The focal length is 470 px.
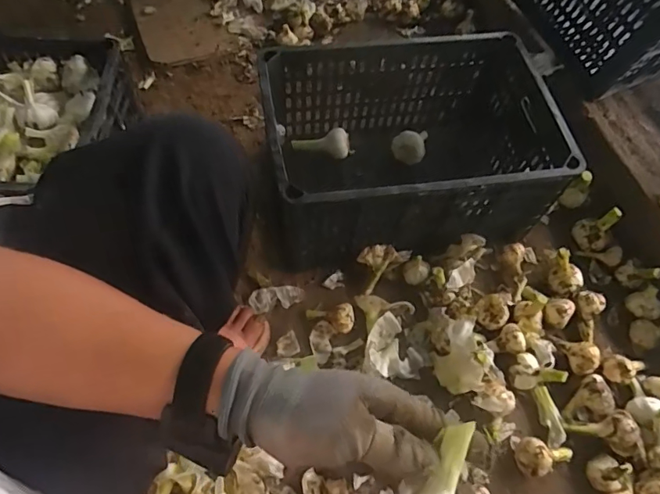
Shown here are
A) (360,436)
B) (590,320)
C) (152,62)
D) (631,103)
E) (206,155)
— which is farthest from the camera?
(152,62)

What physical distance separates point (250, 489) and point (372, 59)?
70.6 cm

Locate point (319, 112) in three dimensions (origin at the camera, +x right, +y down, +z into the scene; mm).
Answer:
(-21, -263, 909)

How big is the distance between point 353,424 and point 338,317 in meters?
0.480

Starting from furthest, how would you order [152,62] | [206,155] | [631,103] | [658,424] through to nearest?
[152,62] > [631,103] > [658,424] > [206,155]

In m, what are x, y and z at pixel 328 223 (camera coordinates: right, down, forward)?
(-0.003, -0.034, 0.696)

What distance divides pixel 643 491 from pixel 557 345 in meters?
0.230

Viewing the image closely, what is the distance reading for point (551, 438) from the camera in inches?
28.61

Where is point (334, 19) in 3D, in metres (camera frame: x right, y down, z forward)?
(0.011, -0.576, 1.179)

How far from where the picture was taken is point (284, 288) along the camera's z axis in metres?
0.795

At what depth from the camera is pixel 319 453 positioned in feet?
0.895

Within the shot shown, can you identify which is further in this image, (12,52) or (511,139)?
(511,139)

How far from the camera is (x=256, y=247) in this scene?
2.746ft

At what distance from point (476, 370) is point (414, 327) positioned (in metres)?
0.126

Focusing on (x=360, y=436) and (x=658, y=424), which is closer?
(x=360, y=436)

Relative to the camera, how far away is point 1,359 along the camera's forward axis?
287 mm

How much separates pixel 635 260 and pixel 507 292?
0.841ft

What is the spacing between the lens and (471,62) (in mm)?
855

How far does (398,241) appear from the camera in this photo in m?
0.804

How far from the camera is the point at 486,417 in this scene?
0.714m

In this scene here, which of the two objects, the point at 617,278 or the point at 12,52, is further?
the point at 617,278

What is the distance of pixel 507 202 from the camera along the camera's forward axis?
0.753 metres

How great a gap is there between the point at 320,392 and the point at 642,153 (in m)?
0.912
